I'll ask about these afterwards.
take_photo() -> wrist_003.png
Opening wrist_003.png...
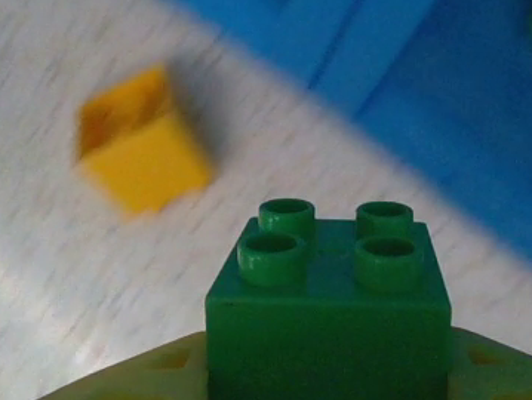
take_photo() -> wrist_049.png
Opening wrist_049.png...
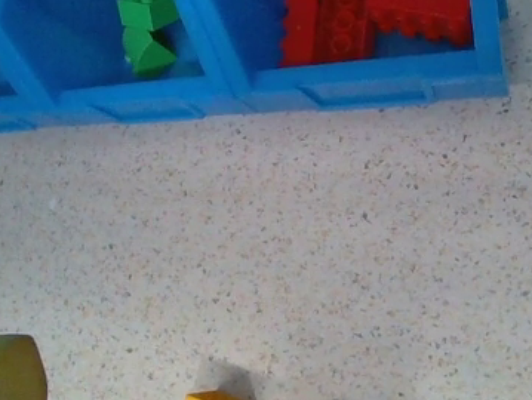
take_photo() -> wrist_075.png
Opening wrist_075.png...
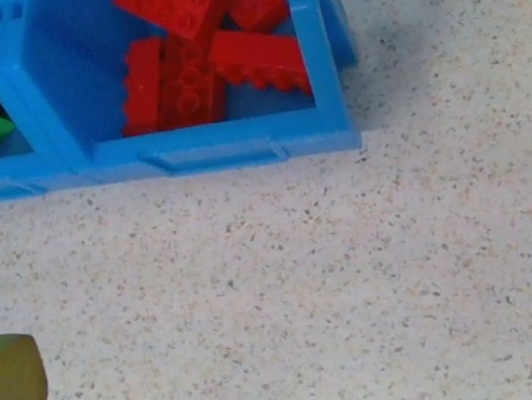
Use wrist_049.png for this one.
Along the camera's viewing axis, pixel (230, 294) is 37.6 centimeters out.
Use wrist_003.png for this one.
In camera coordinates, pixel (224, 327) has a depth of 7.4 centimeters.
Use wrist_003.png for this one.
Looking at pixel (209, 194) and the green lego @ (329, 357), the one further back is pixel (209, 194).
